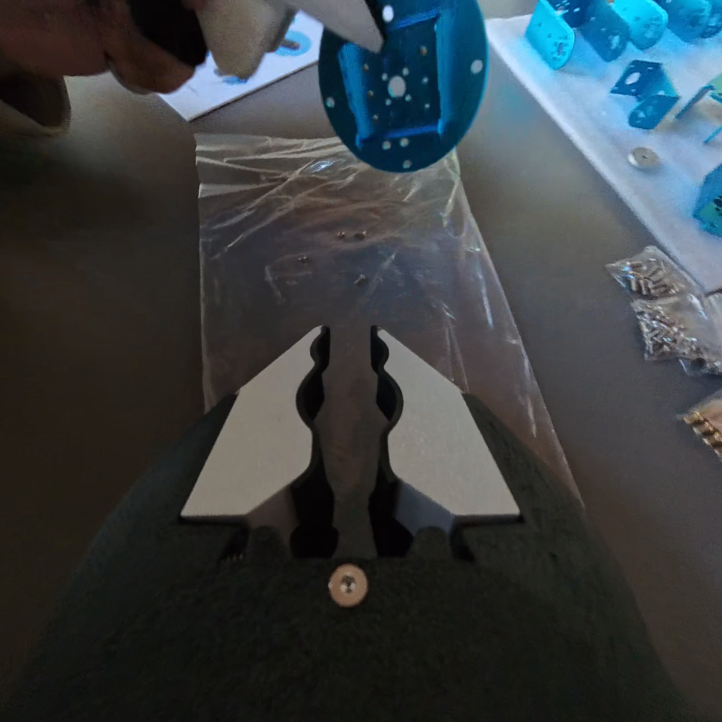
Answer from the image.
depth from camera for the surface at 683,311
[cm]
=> 19.5 centimetres.
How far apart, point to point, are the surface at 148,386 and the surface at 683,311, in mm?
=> 305 millimetres.
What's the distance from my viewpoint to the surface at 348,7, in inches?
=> 5.0 inches.
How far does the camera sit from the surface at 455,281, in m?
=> 0.200 metres.
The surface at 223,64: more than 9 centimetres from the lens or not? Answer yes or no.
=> Yes.
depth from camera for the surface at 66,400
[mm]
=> 155 millimetres.
